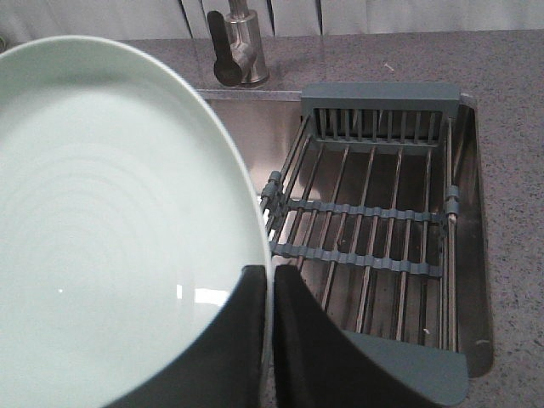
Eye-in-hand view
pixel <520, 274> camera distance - 31.3 centimeters
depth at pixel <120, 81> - 15.4 centimeters
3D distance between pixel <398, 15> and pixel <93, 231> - 59.1 centimeters
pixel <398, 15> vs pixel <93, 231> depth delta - 45.8 centimeters
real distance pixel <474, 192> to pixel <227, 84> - 33.1 centimeters
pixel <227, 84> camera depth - 55.9 centimeters
